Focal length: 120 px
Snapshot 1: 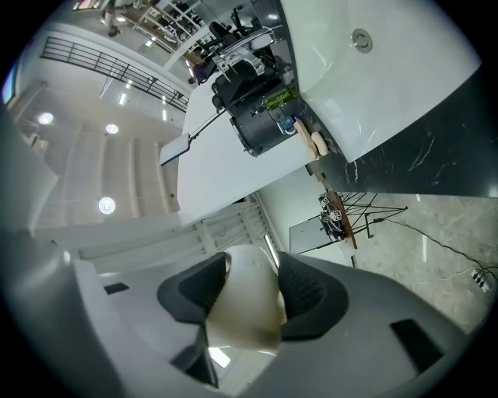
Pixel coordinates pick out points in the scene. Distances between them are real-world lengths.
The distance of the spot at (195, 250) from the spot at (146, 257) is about 0.86 m.
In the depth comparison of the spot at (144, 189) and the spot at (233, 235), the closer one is the spot at (233, 235).
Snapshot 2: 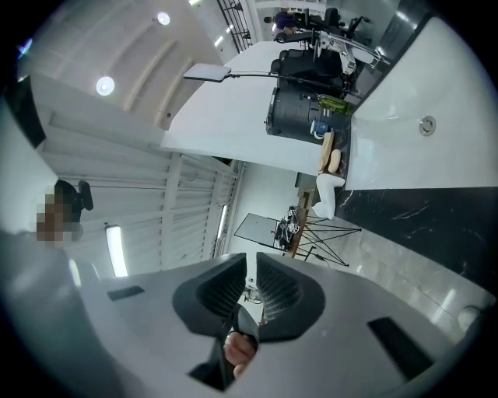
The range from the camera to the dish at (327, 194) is 0.37 m.
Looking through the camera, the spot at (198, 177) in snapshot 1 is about 2.50 m away.
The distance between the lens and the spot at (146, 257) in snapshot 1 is 1.18 m.
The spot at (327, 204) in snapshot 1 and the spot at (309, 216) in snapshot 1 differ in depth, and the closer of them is the spot at (327, 204) in snapshot 1.
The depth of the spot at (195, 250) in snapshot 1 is 1.92 m.
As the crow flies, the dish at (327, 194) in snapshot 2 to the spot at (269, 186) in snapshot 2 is 4.67 m.
